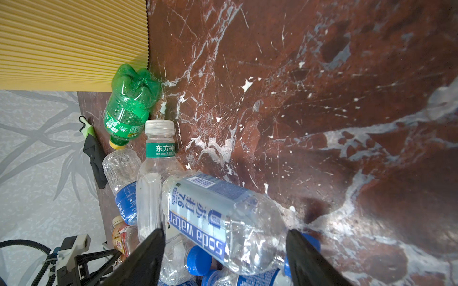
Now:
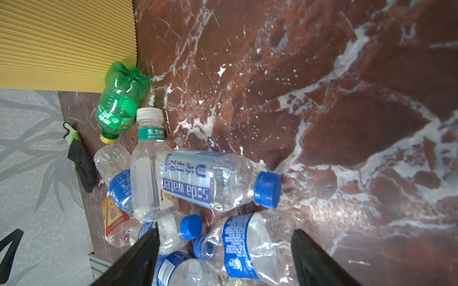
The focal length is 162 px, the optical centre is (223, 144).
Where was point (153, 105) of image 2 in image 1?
[164, 113]
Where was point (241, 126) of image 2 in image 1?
[268, 159]
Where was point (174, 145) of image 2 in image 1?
[185, 162]
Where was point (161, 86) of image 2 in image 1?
[173, 93]
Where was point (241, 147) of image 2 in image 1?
[266, 184]
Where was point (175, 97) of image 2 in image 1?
[189, 108]
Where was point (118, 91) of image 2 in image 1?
[125, 99]
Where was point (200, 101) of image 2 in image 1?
[218, 119]
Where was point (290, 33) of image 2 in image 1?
[356, 45]
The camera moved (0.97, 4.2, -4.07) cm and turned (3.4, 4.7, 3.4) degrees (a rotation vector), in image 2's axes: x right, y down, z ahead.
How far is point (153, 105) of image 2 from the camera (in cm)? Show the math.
Same point in image 1: (164, 113)
Lens distortion: small
Corrected for the turn = (164, 113) rotated by (-3.4, -4.7, -3.4) degrees = (148, 126)
Shift in y = 126 - 105 = 21 px
Pixels from centre = 126 - 144 = -18 px
Depth = (focal length · move down - pixels from centre · move ahead) / shift = (162 · 4.2 - (-18) · (-4.07)) / 21 = (680.4 - 73.26) / 21 = 607.14 / 21 = 28.9 cm
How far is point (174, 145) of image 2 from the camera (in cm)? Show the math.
Same point in image 1: (185, 162)
Lens distortion: small
Corrected for the turn = (185, 162) rotated by (-3.4, -4.7, -3.4) degrees = (172, 175)
Shift in y = 175 - 145 = 30 px
Pixels from centre = 175 - 144 = 31 px
Depth = (focal length · move down - pixels from centre · move ahead) / shift = (162 · 4.2 - 31 · (-4.07)) / 30 = (680.4 - (-126.17)) / 30 = 806.57 / 30 = 26.9 cm
